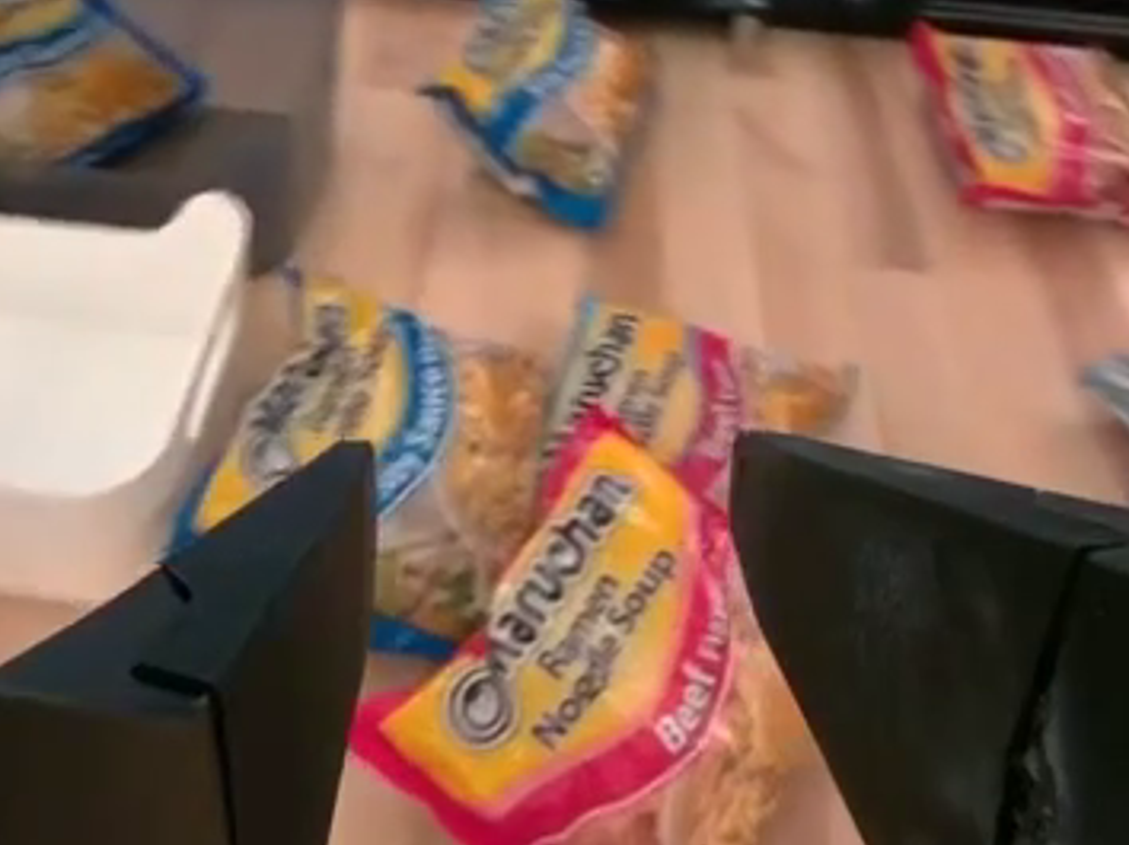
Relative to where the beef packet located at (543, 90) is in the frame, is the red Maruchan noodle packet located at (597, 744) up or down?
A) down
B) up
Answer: A) down
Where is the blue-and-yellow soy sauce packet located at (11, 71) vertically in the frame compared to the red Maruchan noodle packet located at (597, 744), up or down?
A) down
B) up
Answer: B) up
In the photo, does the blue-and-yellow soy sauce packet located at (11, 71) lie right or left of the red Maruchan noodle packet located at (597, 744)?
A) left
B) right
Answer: A) left
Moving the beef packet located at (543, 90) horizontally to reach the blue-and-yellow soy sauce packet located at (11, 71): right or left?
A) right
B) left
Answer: B) left
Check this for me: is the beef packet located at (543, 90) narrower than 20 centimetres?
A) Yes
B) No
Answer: A) Yes
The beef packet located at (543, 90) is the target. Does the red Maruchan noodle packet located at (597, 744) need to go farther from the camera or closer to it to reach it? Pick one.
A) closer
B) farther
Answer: B) farther
